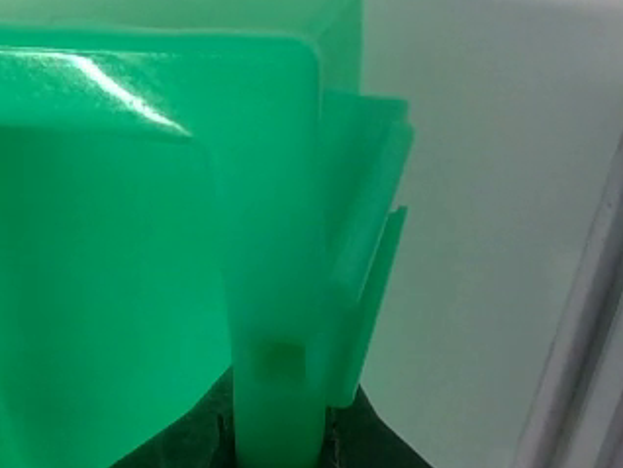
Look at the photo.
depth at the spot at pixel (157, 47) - 2.8 in.
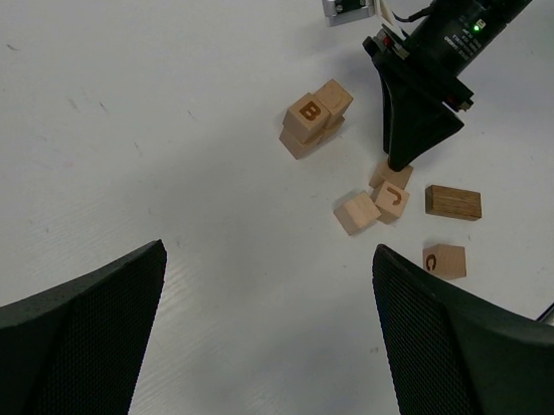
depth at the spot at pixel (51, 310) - 3.3 in.
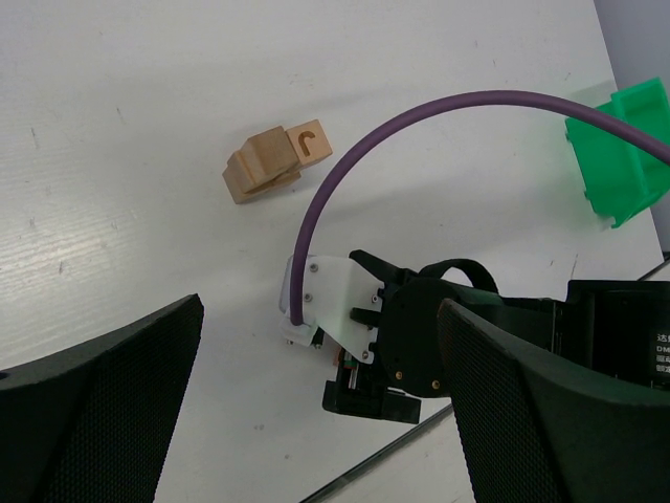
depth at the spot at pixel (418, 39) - 19.1 in.
